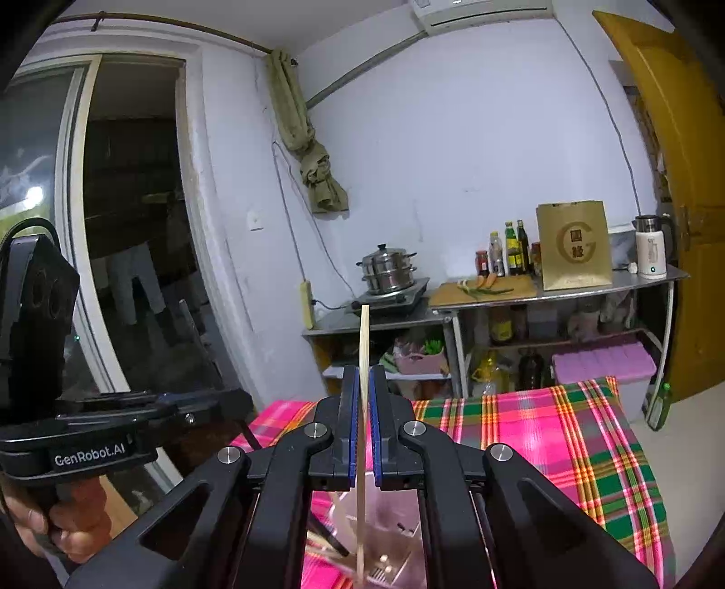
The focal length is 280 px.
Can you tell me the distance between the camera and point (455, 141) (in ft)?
3.943

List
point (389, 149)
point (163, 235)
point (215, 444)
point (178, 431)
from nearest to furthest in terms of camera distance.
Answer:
point (178, 431) < point (389, 149) < point (215, 444) < point (163, 235)

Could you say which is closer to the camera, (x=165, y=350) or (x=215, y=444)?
(x=215, y=444)

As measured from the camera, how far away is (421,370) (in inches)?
45.91

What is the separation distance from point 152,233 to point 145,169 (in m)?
0.711

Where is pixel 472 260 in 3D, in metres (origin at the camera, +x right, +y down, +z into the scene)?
(0.583, -0.225, 1.357)

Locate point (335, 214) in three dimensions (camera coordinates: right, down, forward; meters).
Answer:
(-0.151, -0.541, 1.633)

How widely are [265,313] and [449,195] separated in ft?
3.526

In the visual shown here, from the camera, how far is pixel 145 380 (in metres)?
2.087

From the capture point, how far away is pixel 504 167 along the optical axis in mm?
1136

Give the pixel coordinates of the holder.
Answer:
(385,512)

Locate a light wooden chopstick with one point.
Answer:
[363, 335]

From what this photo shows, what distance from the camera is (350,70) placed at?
1.248 meters

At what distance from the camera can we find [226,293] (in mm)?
1100

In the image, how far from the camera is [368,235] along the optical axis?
158.4 cm

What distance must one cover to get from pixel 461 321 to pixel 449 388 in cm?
35.1

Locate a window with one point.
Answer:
(127, 227)

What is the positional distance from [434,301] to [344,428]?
1.054 metres

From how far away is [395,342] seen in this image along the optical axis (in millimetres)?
1269

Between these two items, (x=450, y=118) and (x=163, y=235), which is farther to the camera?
(x=163, y=235)
